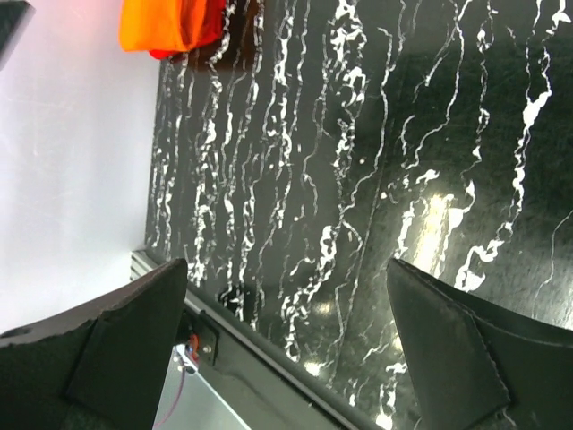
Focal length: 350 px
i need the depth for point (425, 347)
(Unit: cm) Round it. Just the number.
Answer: 11
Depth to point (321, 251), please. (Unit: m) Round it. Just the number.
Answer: 0.45
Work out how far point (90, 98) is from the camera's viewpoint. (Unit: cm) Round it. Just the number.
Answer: 73
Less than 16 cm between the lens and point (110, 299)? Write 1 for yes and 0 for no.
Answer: 1
